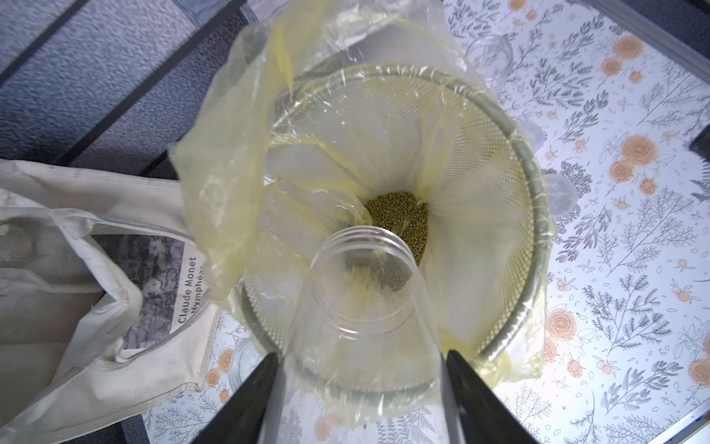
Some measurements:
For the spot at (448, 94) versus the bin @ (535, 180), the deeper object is the spot at (448, 94).
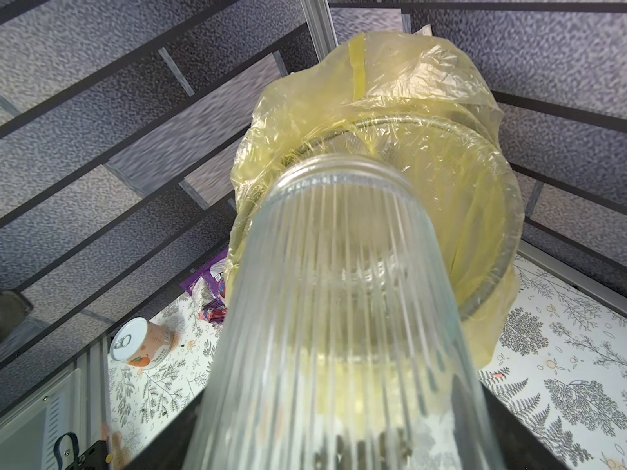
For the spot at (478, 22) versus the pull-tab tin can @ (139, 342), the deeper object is the pull-tab tin can @ (139, 342).
